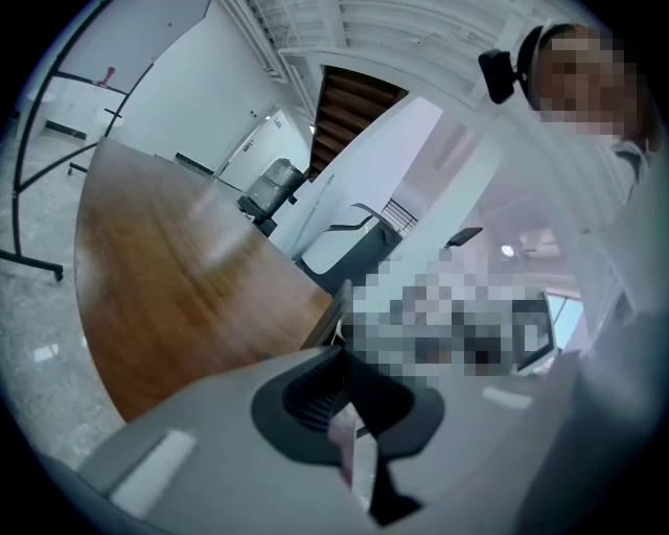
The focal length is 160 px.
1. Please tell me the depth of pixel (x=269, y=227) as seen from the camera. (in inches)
About 74.4 inches
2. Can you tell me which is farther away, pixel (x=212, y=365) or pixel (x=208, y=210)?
Pixel (x=208, y=210)
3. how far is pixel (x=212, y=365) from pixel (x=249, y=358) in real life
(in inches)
About 1.9 inches
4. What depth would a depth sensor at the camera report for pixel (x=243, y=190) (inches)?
About 128.2 inches
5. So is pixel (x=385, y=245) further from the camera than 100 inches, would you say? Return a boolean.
False
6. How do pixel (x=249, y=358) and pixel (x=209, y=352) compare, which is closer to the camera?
Pixel (x=209, y=352)
